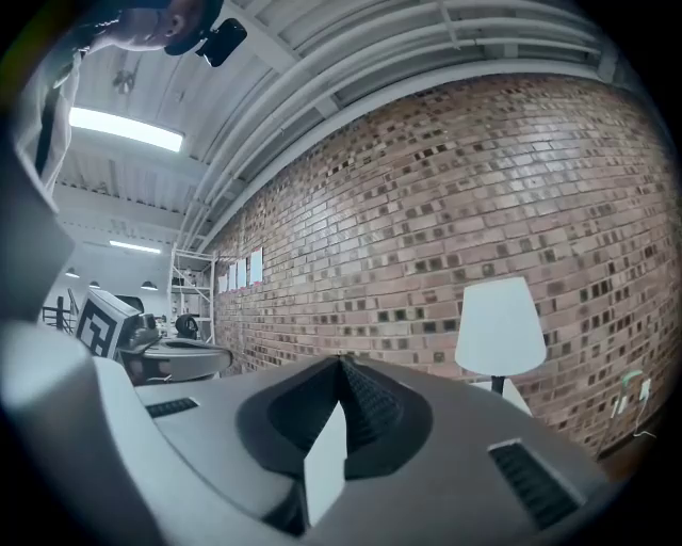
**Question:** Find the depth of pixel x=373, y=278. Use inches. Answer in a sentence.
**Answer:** From the viewpoint of this photo, pixel x=373, y=278 is 27.6 in away.

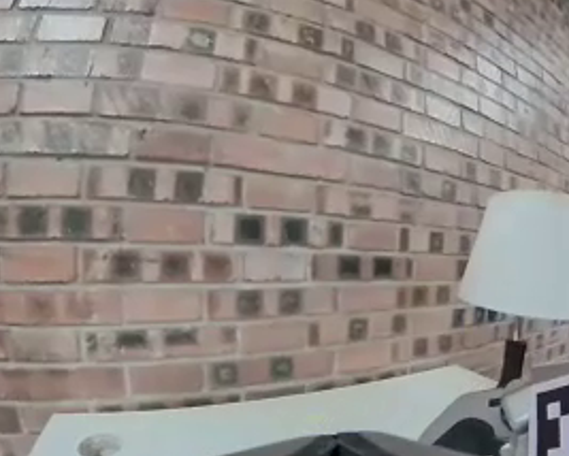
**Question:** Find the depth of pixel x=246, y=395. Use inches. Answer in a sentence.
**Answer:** From the viewpoint of this photo, pixel x=246, y=395 is 19.5 in away.

